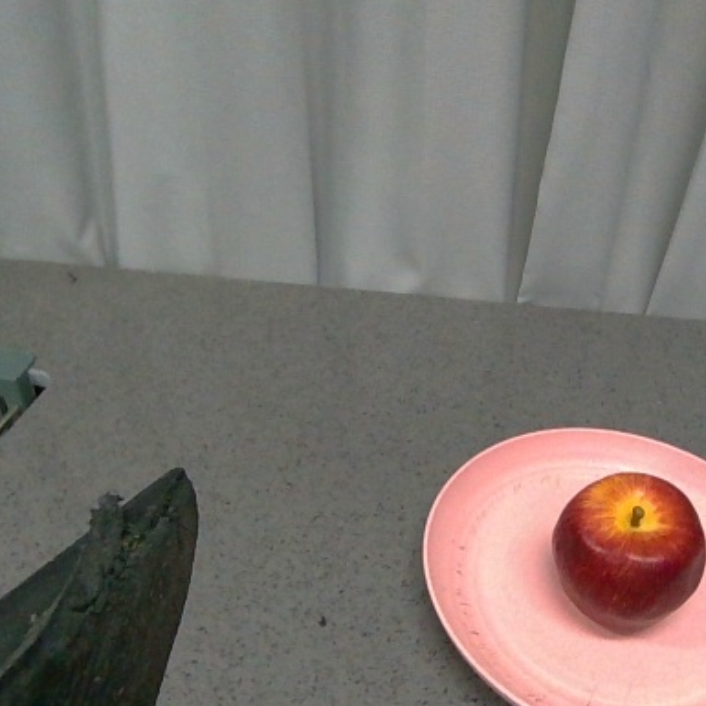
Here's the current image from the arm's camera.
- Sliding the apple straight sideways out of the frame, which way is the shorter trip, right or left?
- right
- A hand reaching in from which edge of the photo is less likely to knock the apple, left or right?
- left
